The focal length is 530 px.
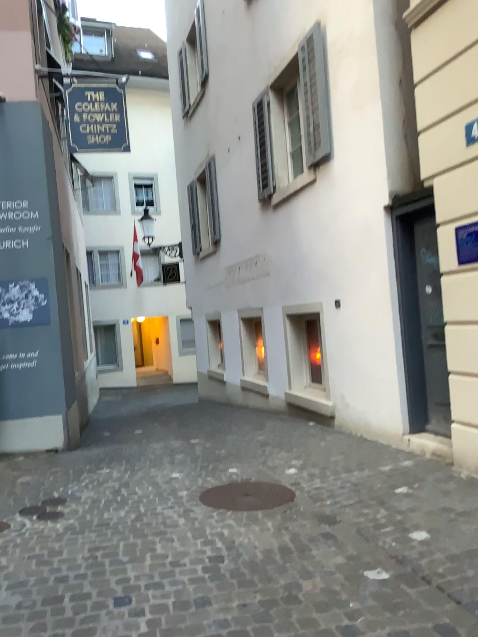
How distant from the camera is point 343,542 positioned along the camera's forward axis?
2896 mm

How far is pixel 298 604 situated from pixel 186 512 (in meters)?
1.30

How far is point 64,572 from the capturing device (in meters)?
2.63

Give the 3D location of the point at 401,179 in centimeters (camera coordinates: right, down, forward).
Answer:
(140, -114, 452)

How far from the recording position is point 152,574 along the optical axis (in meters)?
2.59

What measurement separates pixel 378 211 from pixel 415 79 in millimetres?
1136

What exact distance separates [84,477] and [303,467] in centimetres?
182

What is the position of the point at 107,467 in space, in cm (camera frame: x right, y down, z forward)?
(-116, 139, 468)

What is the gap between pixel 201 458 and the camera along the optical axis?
4.97 metres

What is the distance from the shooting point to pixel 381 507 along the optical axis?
3.34 metres

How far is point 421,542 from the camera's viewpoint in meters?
2.82

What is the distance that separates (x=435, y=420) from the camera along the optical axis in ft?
15.0

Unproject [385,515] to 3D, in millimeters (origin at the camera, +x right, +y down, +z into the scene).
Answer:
(901, 1241, 3213)

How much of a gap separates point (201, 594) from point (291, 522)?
0.96 m

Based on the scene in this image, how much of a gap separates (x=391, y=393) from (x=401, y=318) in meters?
0.69

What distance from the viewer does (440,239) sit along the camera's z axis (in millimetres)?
4008

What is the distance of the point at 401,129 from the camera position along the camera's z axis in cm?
441

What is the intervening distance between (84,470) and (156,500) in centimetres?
118
